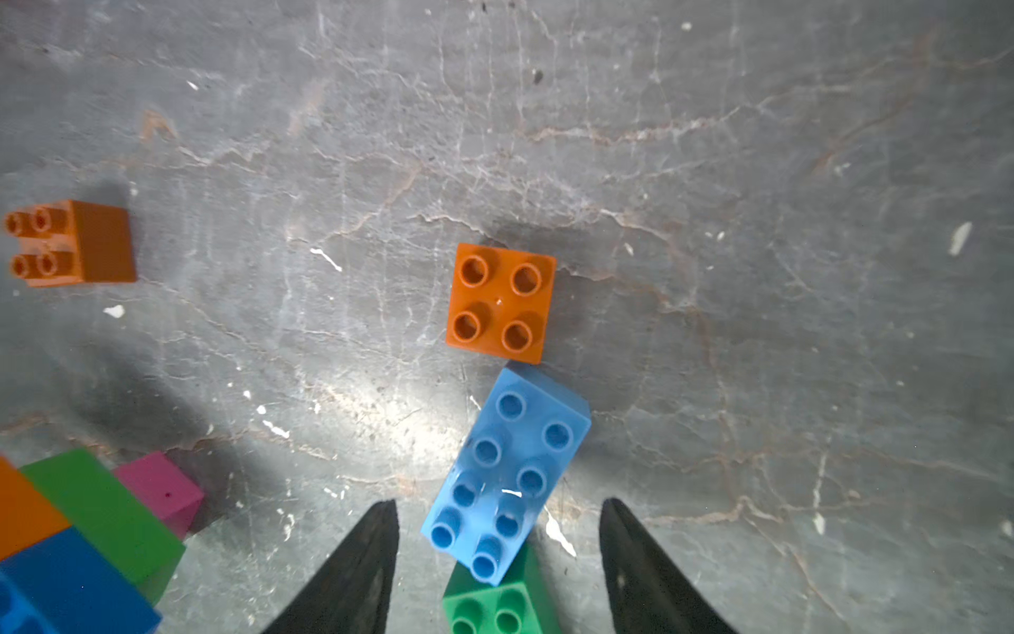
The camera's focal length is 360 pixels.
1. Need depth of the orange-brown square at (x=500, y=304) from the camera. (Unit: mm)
111 millimeters.
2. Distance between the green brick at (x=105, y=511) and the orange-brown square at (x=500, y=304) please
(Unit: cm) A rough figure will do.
That's roughly 18 centimeters.
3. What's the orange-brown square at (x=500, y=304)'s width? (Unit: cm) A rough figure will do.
The orange-brown square at (x=500, y=304): about 3 centimeters.
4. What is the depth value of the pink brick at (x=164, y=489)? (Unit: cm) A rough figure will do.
The camera is 16 centimeters from the pink brick at (x=164, y=489).
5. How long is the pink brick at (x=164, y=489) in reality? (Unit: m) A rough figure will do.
Roughly 0.04 meters at its longest.
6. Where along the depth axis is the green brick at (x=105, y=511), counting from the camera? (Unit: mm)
Around 140 millimeters.
